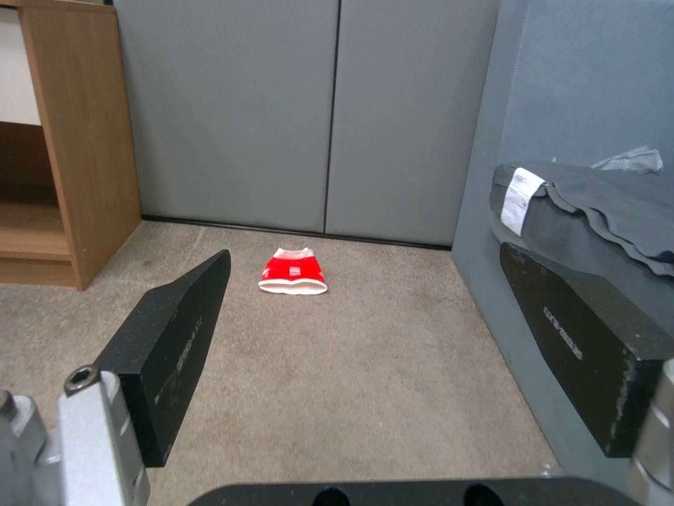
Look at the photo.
What's the z-distance of pixel (422, 118) from the camera? Round it.
=> 89 cm
Pixel (334, 80) — depth? Round it.
=> 86 cm
How much farther from the camera is pixel (156, 138) than pixel (320, 305)? Round it.
=> 13 cm
Could you work out the distance between pixel (538, 407) and pixel (334, 80)? Round it.
=> 69 cm
